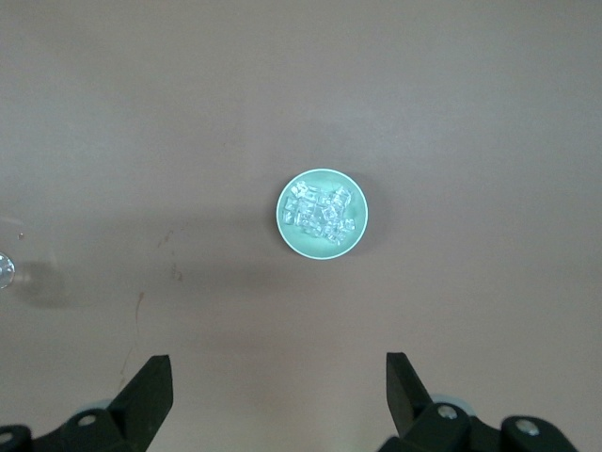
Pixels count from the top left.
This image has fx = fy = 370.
Is the spot at pixel <352, 203> in excess of 40 centimetres from the lens?

yes

What's the depth of the spot at pixel <176, 83> in this frame (centimetres)? Round it. Reply in plain English.

Close to 56 centimetres.

Tell me how far into the scene the spot at pixel <146, 410> sits, measured from the camera. (in centimetres) Round it. Reply in plain English.

12 centimetres, roughly.

Does the gap between the lens and the spot at pixel <202, 243> exceed 30 centimetres?

yes

Is it the case that the spot at pixel <372, 85> lies farther from the camera than the spot at pixel <79, 369>?

no

Determine the distance from the spot at pixel <372, 85> to the spot at pixel <127, 171>. (in centimetres) Round it. Reply in plain English.

approx 41 centimetres

distance from the spot at pixel <352, 203> to the spot at pixel <79, 369> (centimetres)? Round it. Reply in plain English.

About 57 centimetres.

Depth estimate for the spot at pixel <127, 171>, please. (in centimetres) Round it. Reply in plain English.

Depth: 59 centimetres.

